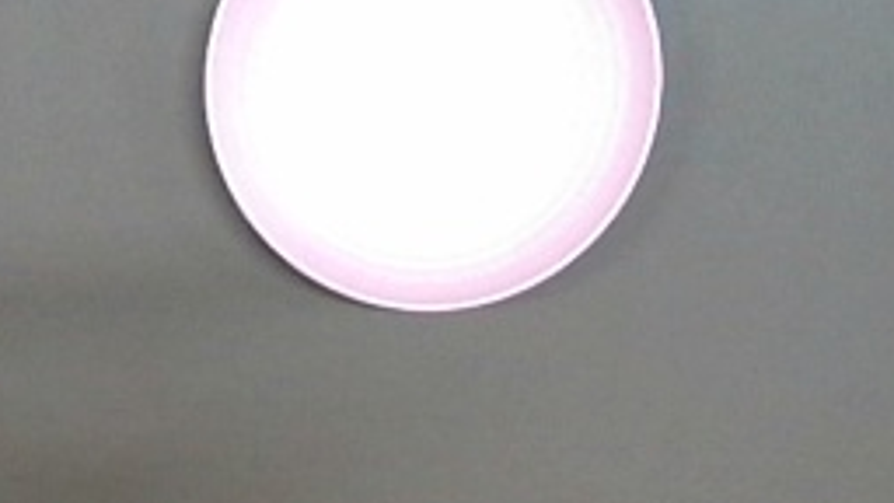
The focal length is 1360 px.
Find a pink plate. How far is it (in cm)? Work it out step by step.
Location: (438, 71)
Edges: (207, 80), (661, 80)
Span in pixels = 661 - 207 = 454 px
Physical span ~ 19.6 cm
Distance = focal length * physical span / span in pixels = 1360 * 19.6 / 454 = 58.7 cm
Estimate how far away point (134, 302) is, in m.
0.625
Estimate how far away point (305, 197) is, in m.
0.604
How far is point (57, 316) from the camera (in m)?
0.627
